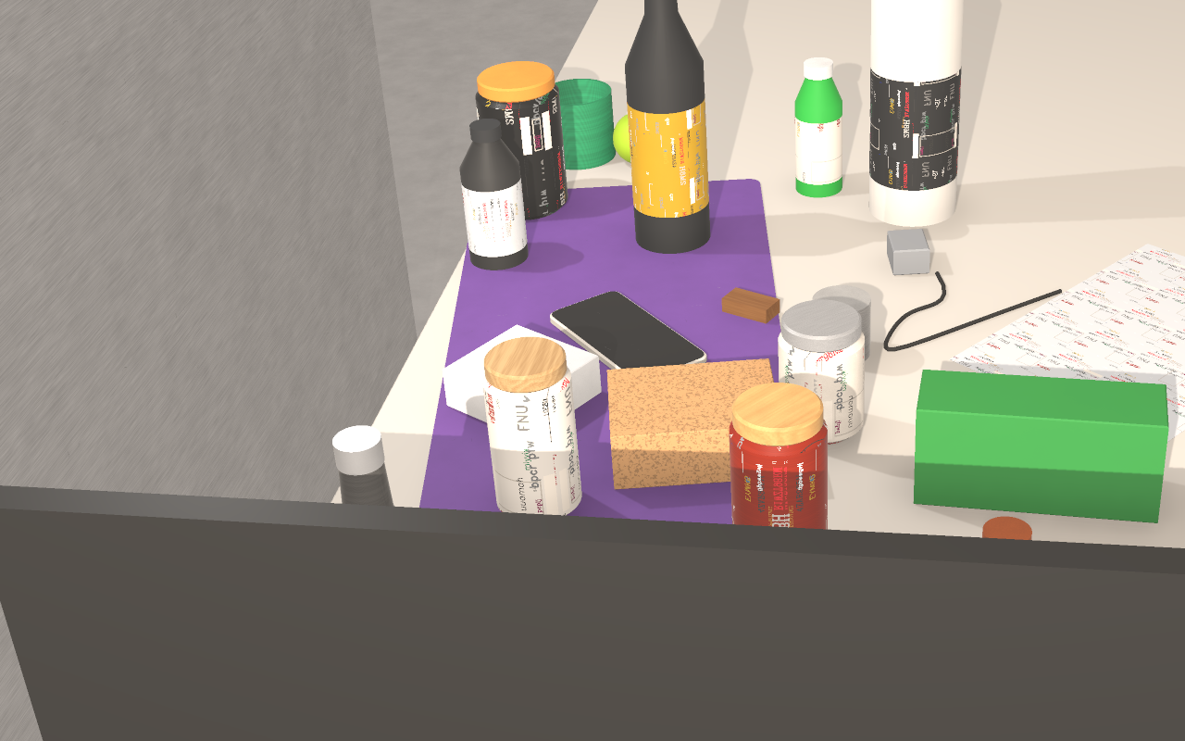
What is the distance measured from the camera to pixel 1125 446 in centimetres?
130.5

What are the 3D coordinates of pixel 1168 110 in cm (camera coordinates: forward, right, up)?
(198.2, 64.6, 29.1)

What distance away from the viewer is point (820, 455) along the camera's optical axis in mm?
1227

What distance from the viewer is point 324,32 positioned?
7.722ft

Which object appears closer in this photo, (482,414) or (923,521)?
(923,521)

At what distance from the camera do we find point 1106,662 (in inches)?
33.01

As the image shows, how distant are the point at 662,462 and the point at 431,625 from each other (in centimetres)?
52.2

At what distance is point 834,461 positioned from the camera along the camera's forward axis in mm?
1434

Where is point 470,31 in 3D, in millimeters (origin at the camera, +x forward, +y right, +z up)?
(4154, -286, 795)

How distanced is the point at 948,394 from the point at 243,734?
623mm

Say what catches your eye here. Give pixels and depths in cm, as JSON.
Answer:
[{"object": "box", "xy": [676, 420], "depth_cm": 140.6}, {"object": "block", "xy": [1041, 445], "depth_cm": 132.1}]

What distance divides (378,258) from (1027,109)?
1.02m

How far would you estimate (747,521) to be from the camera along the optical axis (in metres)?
1.25

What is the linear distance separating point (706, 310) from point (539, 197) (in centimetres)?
27.0

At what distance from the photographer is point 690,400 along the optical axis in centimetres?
143.1

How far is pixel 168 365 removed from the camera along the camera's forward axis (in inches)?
75.49

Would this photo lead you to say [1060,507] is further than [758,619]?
Yes

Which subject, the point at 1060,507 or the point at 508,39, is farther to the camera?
the point at 508,39
